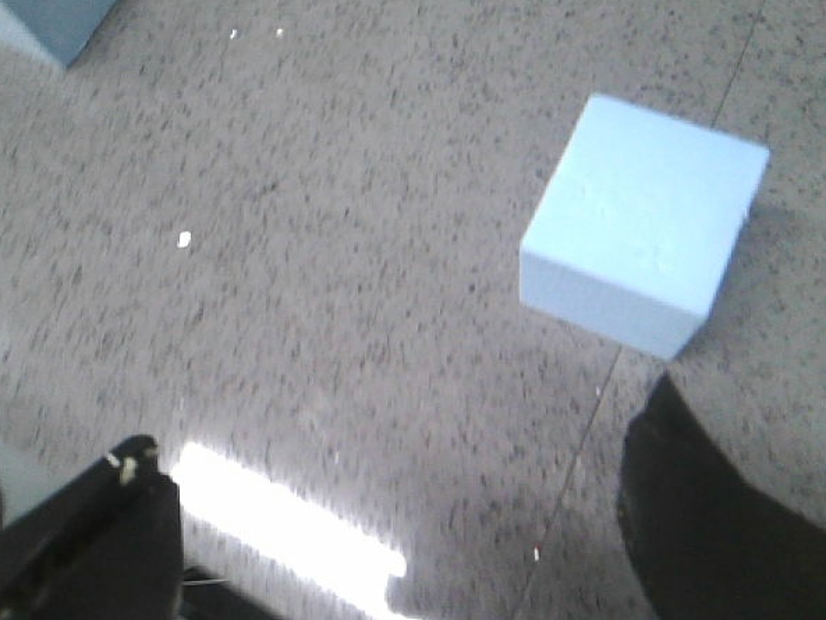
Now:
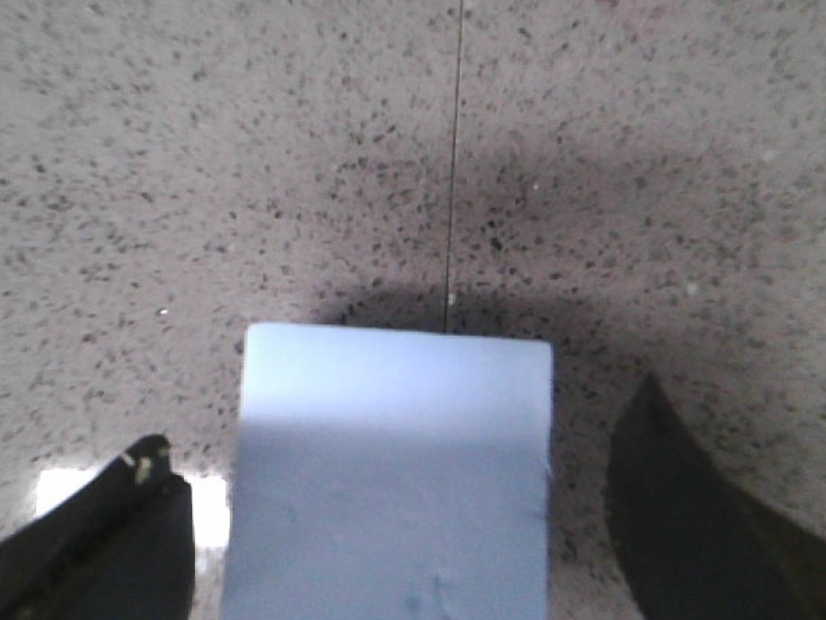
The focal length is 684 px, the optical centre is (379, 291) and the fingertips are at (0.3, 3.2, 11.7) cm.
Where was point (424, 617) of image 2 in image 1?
[644, 264]
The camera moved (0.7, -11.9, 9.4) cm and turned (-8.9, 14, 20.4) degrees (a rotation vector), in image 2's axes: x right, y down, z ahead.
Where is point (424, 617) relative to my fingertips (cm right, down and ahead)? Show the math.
In image 1: (644, 264)
Lens distortion: small
Without the rotation = (644, 264) rotated by (8.9, -14, -20.4) degrees = (429, 103)
Parallax in y = 103 - 617 = -514 px
Pixels from centre = 103 - 291 = -188 px
Depth = (focal length · move down - pixels from centre · move ahead) / parallax = (684 · (-11.9) - (-188) · 9.4) / (-514) = (-8139.6 - (-1767.2)) / (-514) = -6372.4 / (-514) = 12.4 cm
Right of the camera = (x - centre x) · depth / focal length = (424 - 379) · 12.4 / 684 = 0.8 cm
Down from the camera = (y - centre y) · depth / focal length = (617 - 291) · 12.4 / 684 = 5.9 cm
From the fingertips = (right, down, depth) - fingertips = (0.8, 5.9, 12.4) - (0.3, 3.2, 11.7) = (0.5, 2.7, 0.7) cm
Between the fingers? no
